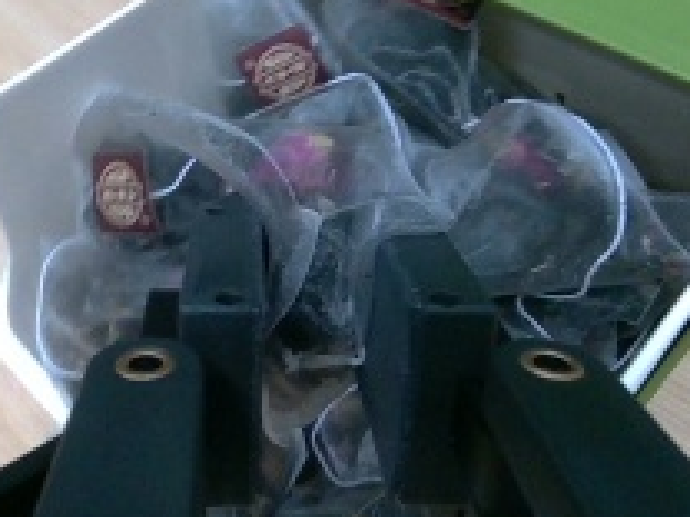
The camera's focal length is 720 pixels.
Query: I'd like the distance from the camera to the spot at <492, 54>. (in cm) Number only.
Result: 19.0
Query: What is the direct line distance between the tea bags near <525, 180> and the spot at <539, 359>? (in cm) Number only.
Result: 8.1
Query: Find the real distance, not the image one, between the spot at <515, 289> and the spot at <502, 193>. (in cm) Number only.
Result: 2.2
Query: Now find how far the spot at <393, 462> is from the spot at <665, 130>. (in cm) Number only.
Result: 13.7
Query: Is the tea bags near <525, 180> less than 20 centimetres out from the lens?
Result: Yes.
